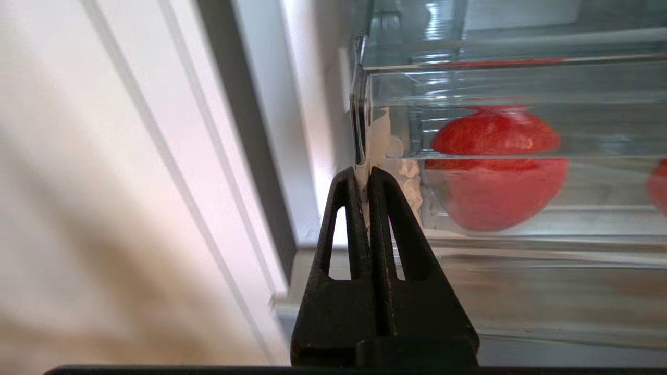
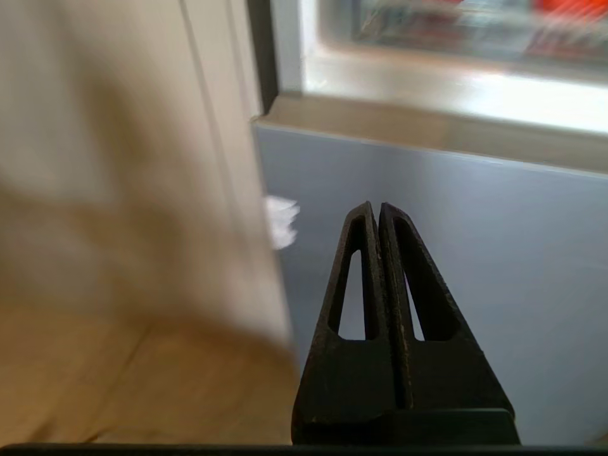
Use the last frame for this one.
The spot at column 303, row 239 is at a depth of 523 millimetres.
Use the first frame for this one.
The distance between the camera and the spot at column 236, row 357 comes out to 508 millimetres.
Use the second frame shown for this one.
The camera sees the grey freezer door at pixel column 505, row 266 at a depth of 453 millimetres.
